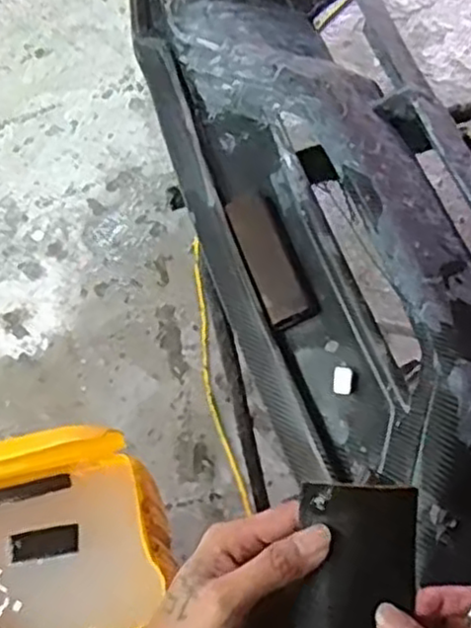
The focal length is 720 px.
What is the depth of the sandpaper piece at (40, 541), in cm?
98.8
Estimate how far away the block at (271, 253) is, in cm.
74.0
